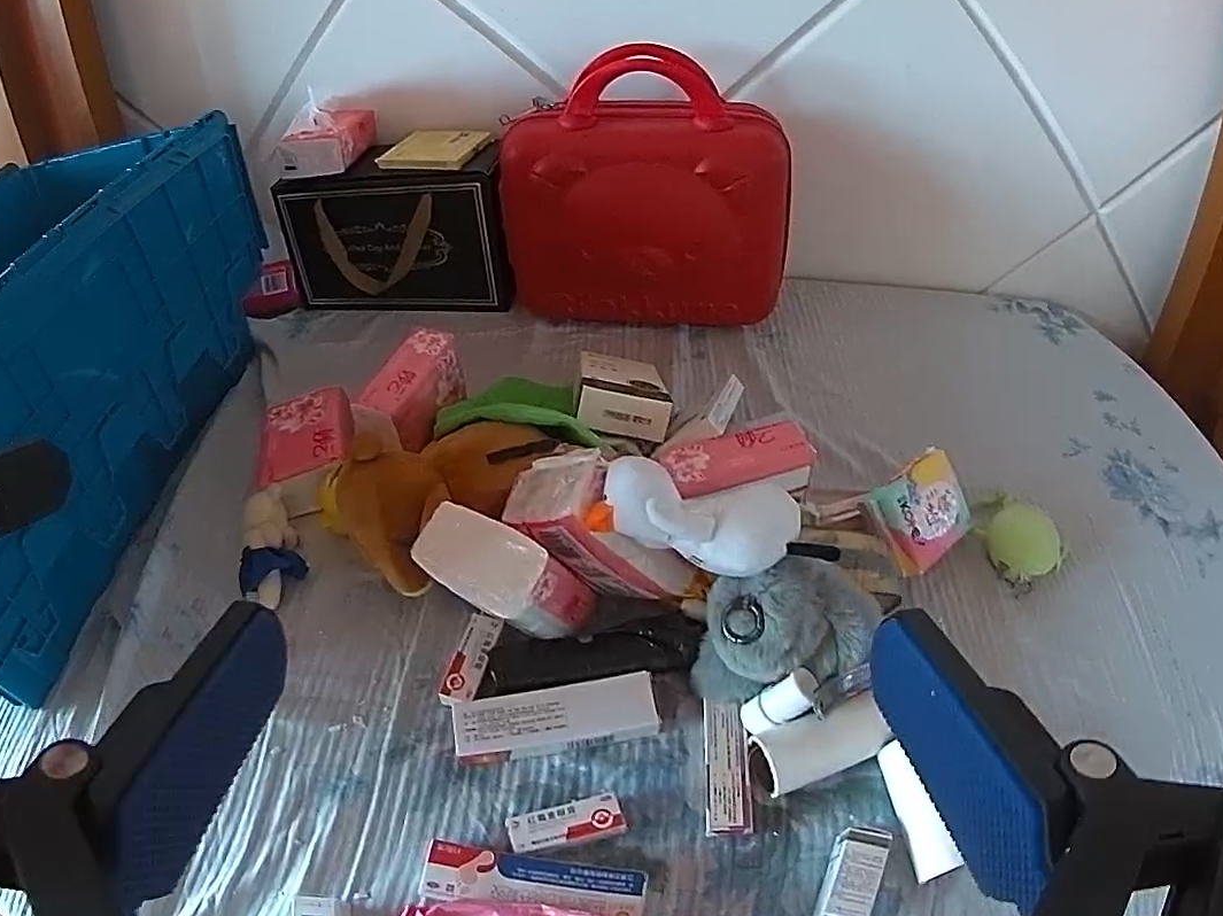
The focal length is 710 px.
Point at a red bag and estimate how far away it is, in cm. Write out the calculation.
Pixel: (640, 212)
Endpoints: (499, 181), (790, 186)
Span in pixels = sqrt((790 - 499)^2 + (186 - 181)^2) = 291 px
Physical span ≈ 29.6 cm
Distance = focal length * physical span / span in pixels = 710 * 29.6 / 291 = 72.2 cm
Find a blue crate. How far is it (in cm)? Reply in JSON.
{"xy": [71, 307], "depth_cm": 45.1}
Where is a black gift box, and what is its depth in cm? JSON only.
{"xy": [378, 239], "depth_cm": 79.4}
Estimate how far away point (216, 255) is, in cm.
63.9
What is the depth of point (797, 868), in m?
0.362
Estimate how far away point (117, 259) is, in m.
0.498
